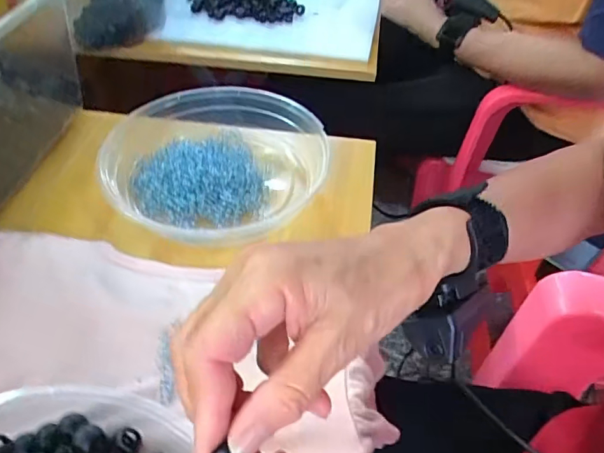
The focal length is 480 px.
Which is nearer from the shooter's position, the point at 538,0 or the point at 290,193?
the point at 290,193

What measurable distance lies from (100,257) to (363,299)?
0.862ft

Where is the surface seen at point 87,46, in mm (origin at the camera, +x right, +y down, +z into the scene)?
(-322, -271, 723)

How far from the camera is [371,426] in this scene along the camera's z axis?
312mm

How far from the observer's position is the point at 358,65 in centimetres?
69.8

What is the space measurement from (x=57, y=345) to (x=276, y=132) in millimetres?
290

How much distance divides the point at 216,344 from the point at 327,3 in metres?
0.803

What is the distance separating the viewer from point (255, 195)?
438mm

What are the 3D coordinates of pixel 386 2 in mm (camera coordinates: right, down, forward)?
(117, -312, 673)

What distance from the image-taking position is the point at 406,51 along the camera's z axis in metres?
0.736

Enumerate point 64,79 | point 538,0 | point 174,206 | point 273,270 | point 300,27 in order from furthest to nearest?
point 300,27 → point 538,0 → point 64,79 → point 174,206 → point 273,270

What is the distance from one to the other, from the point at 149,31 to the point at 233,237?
20.41 inches

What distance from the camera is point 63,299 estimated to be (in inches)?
14.19

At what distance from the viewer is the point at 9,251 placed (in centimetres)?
38.4

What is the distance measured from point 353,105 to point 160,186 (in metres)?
0.453

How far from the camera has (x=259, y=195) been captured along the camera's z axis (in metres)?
0.440

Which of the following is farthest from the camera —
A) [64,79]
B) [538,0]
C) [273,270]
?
[538,0]

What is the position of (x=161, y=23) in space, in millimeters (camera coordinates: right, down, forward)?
(-216, -313, 743)

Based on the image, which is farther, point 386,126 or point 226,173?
point 386,126

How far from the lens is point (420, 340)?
10.90 inches

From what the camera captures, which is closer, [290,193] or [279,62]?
[290,193]

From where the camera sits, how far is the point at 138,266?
386 mm

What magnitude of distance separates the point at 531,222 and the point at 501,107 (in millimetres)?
418
